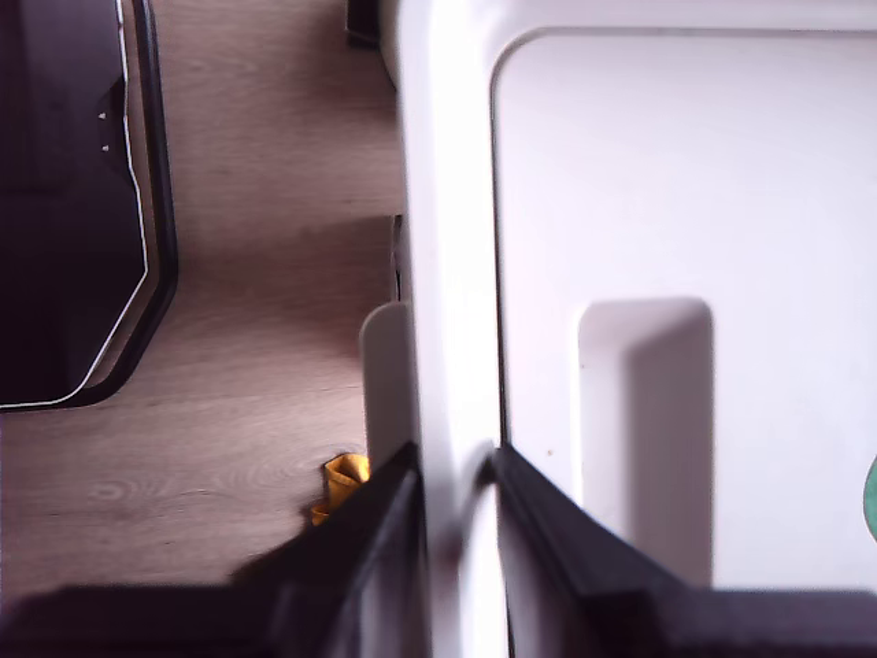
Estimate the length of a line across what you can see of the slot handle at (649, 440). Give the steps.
Physical size ≈ 3.2 cm
Edge pixels: (576, 440), (712, 441)
Size in pixels = √((712 - 576)² + (441 - 440)²) = 136 px
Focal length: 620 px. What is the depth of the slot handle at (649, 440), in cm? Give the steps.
Distance = focal length × physical size / size in pixels = 620 × 3.2 / 136 = 14.6 cm
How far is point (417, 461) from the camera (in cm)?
12.0
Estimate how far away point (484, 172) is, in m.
0.125
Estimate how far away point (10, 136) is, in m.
0.575
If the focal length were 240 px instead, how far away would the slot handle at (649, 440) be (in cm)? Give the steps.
Distance = focal length × physical size / size in pixels = 240 × 3.2 / 136 = 5.6 cm
